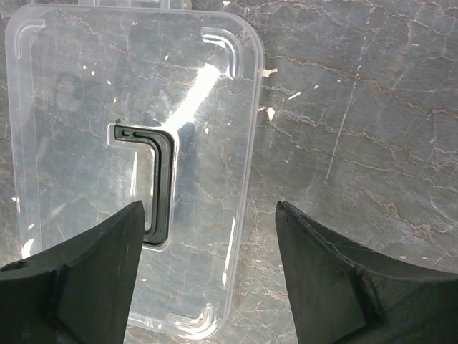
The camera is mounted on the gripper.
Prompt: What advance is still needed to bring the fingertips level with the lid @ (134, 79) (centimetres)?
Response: 9.8 cm in the pointing direction.

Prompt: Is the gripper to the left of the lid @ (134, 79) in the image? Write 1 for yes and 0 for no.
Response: 0

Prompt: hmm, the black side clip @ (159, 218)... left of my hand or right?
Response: Should be left.

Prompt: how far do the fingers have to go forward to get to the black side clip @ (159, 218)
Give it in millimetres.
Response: Around 25 mm to go.

